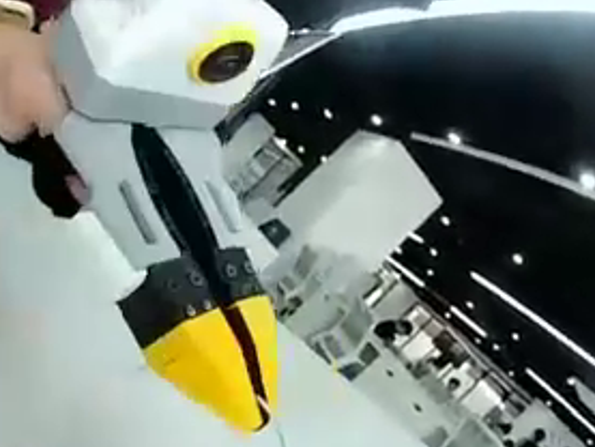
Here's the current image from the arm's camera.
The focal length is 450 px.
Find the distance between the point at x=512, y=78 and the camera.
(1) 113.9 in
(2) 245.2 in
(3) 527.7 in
(1) 113.9 in
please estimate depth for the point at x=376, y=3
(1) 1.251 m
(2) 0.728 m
(2) 0.728 m
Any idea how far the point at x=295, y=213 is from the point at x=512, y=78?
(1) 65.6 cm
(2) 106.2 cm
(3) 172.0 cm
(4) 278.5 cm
(4) 278.5 cm
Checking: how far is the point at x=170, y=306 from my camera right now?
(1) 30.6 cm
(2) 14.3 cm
(2) 14.3 cm
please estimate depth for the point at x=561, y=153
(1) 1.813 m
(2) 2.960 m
(2) 2.960 m
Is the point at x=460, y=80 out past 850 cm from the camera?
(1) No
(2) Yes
(1) No
